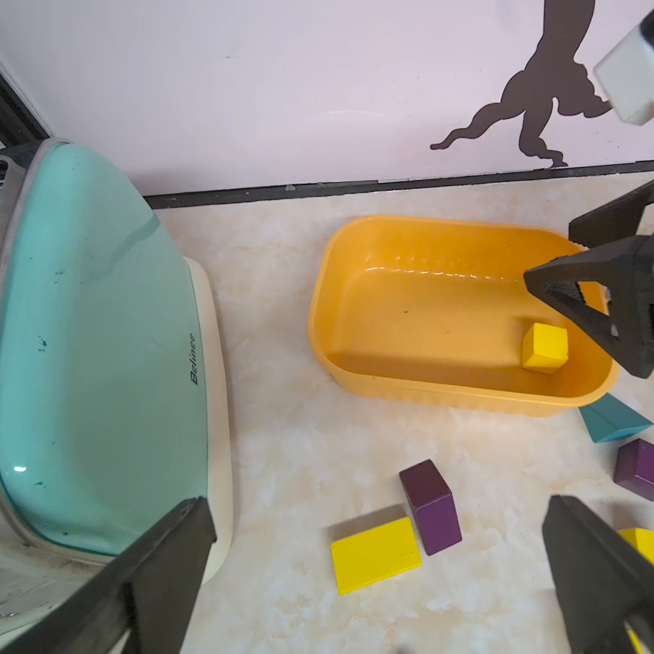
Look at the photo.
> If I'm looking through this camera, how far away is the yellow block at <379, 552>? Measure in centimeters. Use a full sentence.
The yellow block at <379, 552> appears at a camera distance of 25.8 centimeters.
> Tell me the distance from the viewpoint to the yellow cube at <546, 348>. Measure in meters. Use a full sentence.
Looking through the camera, the yellow cube at <546, 348> is about 0.315 meters away.
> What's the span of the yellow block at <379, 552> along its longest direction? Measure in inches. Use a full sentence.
The actual length of the yellow block at <379, 552> is close to 2.3 inches.
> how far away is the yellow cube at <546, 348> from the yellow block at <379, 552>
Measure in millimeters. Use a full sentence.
Measured point to point, the yellow block at <379, 552> and the yellow cube at <546, 348> are 203 millimeters apart.
